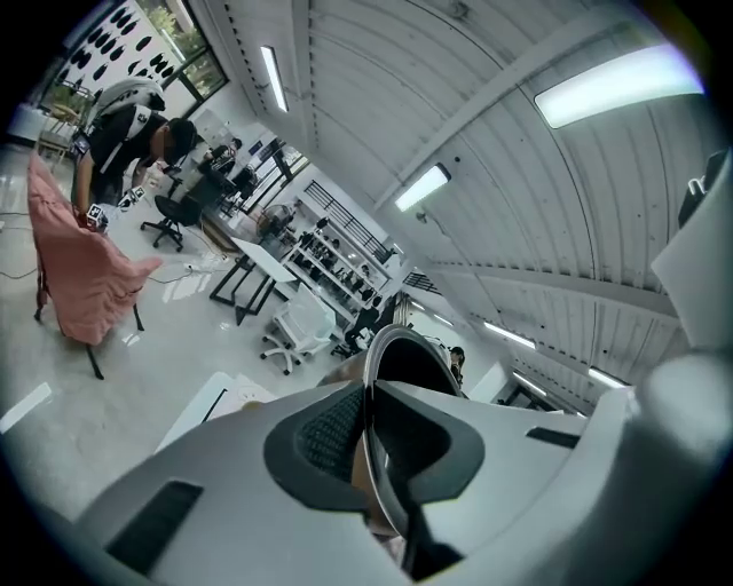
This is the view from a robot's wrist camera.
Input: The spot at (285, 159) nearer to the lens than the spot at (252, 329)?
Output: No.
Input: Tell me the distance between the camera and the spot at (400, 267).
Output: 4.12 meters.
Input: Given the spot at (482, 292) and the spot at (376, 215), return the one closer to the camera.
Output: The spot at (482, 292).
